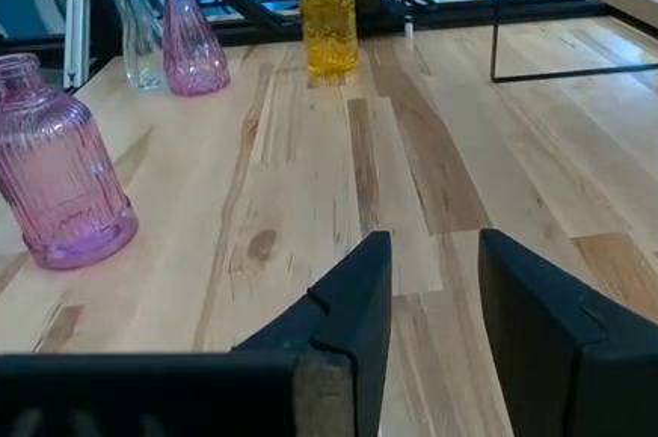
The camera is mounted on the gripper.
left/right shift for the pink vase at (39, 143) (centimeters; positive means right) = -20.8
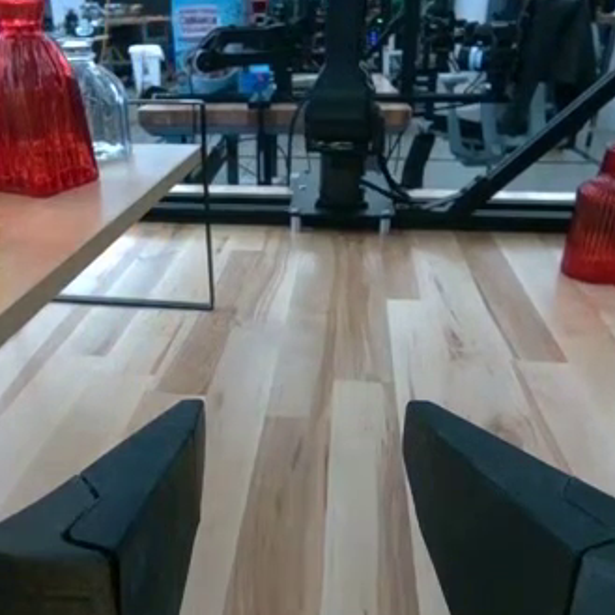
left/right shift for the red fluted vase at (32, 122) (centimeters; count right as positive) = -14.2
